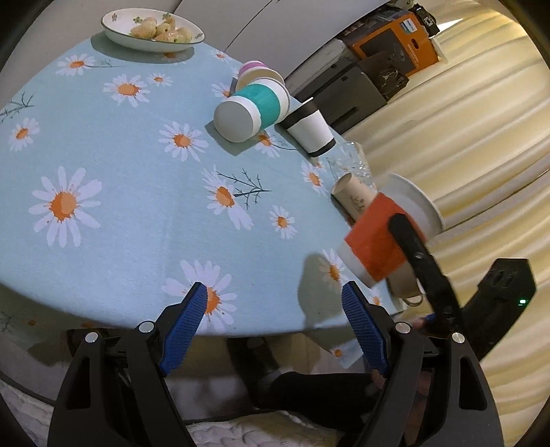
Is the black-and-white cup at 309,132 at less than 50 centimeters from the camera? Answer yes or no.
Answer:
yes
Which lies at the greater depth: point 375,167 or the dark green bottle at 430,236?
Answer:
no dark green bottle in view
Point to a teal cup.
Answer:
254,110
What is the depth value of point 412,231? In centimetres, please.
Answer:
14.0
